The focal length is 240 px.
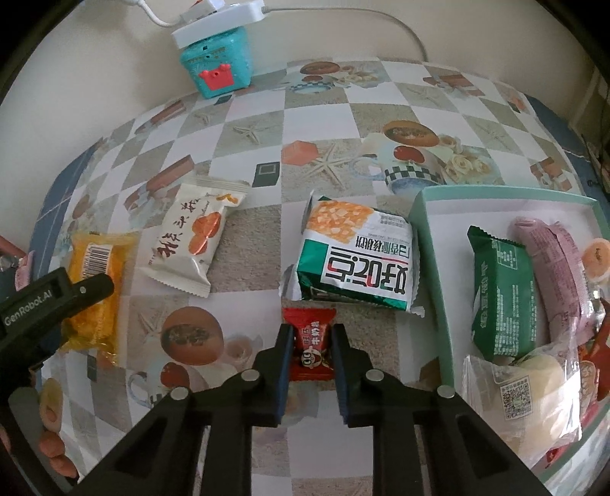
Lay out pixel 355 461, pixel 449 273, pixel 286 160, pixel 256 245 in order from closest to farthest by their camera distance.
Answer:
pixel 355 461
pixel 449 273
pixel 256 245
pixel 286 160

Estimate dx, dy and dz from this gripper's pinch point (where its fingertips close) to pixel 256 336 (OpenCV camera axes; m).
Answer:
(-0.032, 0.003, 0.002)

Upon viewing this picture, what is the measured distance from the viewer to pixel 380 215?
0.118 m

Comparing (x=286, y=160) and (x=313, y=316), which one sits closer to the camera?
(x=313, y=316)

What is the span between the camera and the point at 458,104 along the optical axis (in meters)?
0.183

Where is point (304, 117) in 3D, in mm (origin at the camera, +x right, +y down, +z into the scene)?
(-5, -143, 188)

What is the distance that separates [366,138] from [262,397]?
0.193 meters

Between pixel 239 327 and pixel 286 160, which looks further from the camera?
pixel 286 160

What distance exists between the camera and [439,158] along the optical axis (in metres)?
0.157

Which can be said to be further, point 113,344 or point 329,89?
point 329,89

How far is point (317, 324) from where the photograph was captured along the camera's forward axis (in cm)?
11.8

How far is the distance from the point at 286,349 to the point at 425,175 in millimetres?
155

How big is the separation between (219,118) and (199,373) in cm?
25.0

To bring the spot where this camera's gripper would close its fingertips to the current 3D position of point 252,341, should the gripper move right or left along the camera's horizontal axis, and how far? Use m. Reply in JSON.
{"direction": "left", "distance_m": 0.034}

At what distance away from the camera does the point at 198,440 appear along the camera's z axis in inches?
2.13

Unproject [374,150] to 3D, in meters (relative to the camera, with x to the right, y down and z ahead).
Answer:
(0.052, -0.095, 0.165)

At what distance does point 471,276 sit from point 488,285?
0.070 ft

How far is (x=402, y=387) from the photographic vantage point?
0.229ft

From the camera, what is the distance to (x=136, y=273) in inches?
6.12

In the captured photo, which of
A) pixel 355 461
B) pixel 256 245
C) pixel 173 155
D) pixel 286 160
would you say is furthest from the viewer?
pixel 173 155

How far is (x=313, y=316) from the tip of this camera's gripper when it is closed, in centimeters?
1.3

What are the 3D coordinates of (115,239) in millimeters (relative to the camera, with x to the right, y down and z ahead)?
(-188, -29, 168)

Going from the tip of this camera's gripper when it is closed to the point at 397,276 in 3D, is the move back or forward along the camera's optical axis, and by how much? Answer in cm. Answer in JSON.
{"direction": "back", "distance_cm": 2.2}

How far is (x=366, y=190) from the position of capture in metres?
0.153

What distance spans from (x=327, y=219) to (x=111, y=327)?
19.1 centimetres

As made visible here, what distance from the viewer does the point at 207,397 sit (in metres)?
0.065

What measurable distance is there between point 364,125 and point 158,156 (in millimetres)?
222
